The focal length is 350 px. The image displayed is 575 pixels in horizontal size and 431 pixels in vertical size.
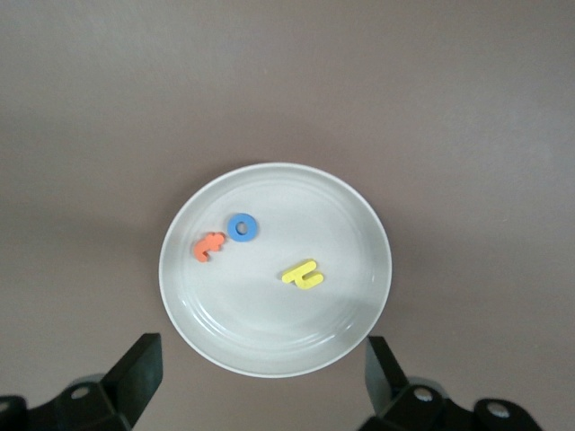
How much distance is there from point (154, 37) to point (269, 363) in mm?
299

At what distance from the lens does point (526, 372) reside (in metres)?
0.36

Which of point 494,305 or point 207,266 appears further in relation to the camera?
point 494,305

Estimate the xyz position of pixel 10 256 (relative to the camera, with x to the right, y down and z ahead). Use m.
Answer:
(-0.249, 0.035, 0.307)

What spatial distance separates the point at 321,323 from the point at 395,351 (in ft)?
0.28

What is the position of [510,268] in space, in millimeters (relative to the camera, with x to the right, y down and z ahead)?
(214, 50, 334)

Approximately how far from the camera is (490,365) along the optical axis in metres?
0.36

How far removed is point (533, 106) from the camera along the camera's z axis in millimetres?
297

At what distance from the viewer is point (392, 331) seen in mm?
344

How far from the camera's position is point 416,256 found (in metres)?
0.33

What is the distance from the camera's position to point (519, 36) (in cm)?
28.3

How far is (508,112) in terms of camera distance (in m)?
0.30

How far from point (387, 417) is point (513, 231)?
29.9cm

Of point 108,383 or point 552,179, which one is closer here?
point 108,383

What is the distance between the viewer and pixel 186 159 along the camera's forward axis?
0.29m

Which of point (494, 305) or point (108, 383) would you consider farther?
point (494, 305)

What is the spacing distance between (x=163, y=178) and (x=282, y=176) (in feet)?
0.33

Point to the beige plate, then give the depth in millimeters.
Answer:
(269, 323), 330 millimeters
